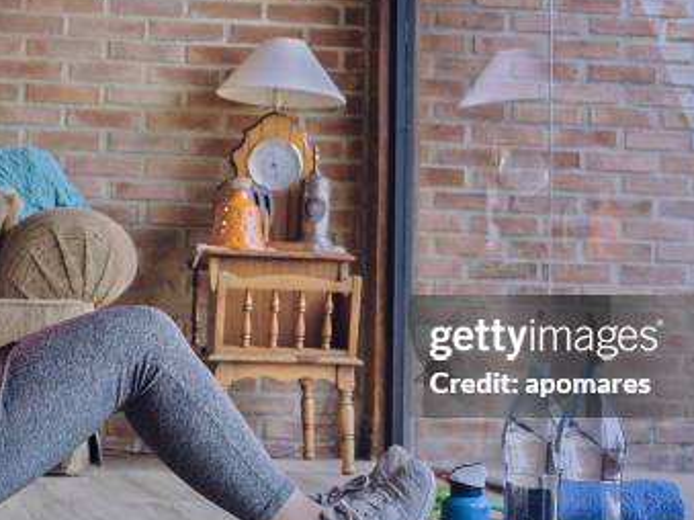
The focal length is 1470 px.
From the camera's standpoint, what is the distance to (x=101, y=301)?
3864mm

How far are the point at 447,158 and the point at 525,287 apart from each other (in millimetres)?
714

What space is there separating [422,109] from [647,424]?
170 cm

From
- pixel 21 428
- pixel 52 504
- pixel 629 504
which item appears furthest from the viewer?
pixel 52 504

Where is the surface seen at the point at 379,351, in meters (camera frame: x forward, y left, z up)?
(4.73, -0.10, -0.29)

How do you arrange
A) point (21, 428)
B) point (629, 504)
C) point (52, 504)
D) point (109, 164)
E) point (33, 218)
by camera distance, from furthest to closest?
point (109, 164)
point (33, 218)
point (52, 504)
point (629, 504)
point (21, 428)

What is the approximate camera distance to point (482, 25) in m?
3.90

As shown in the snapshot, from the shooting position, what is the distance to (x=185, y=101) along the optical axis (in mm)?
4790

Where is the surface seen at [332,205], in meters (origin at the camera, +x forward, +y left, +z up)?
(4.82, 0.05, 0.18)

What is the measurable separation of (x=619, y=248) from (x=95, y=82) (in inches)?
87.3

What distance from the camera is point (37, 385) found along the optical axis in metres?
1.53

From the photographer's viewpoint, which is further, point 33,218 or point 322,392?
point 322,392

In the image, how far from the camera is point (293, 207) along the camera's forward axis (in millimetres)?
4675

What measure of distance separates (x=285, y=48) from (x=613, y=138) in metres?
1.64

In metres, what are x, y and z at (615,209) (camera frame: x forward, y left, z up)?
(3.13, -0.56, 0.11)

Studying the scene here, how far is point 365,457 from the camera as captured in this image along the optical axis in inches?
185

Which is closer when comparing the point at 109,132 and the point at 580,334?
the point at 580,334

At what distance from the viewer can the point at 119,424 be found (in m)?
4.68

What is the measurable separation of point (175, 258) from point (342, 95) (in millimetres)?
758

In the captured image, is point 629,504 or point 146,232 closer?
point 629,504

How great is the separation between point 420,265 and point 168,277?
85 centimetres

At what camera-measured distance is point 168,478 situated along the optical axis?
386cm

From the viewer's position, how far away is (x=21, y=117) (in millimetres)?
4705
